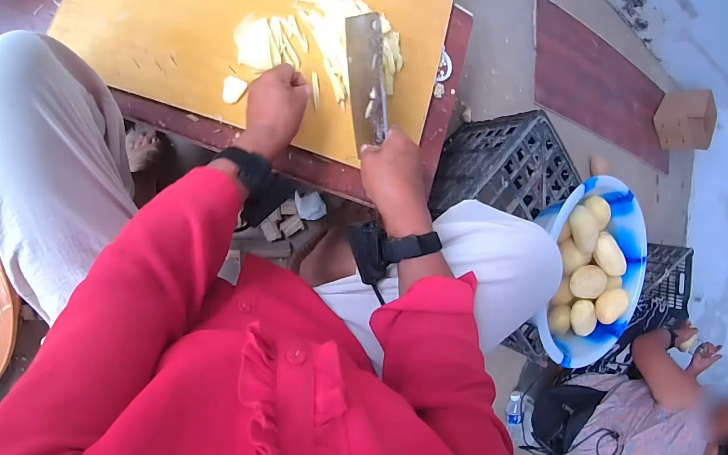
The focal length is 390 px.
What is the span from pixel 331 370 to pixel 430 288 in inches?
6.50

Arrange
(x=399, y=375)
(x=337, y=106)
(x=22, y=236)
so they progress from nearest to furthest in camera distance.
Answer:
(x=22, y=236), (x=399, y=375), (x=337, y=106)

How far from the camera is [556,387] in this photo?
0.885 meters

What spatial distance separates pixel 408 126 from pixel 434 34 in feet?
0.572

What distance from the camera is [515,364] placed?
1.109 meters

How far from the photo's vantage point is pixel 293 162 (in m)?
0.528

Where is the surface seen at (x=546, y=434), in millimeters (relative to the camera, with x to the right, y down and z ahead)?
(489, 555, 842)

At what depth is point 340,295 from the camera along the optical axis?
46.9 centimetres

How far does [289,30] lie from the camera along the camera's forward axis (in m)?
0.498

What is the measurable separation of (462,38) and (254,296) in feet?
1.834

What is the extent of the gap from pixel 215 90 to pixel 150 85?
0.306ft

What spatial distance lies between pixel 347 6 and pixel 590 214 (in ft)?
1.900

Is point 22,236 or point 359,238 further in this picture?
point 359,238

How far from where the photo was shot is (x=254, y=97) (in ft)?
1.406

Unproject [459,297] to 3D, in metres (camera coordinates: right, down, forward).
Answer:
(0.101, 0.075, 0.397)

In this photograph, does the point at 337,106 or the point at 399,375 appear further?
the point at 337,106

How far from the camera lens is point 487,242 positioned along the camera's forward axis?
45.6cm

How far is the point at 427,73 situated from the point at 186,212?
0.445 meters

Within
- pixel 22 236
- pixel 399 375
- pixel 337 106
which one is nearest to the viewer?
pixel 22 236

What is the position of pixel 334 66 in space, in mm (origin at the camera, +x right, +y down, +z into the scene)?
(-40, -229, 519)

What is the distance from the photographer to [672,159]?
4.507ft

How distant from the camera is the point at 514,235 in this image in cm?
45.4

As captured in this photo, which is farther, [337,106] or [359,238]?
[337,106]
